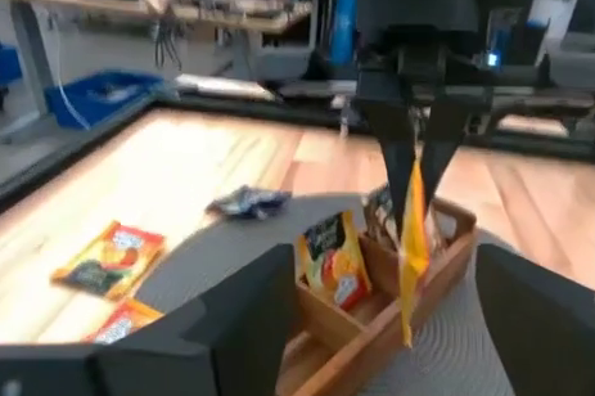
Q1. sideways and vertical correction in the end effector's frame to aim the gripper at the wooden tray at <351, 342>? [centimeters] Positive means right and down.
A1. -1.0, 11.9

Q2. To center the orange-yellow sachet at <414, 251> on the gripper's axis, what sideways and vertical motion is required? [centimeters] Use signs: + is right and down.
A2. 2.3, 4.7

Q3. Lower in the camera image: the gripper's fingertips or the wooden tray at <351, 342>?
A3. the wooden tray at <351, 342>

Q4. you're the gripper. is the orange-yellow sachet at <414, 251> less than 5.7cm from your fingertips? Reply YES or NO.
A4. NO

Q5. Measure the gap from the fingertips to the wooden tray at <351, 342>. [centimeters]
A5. 16.4

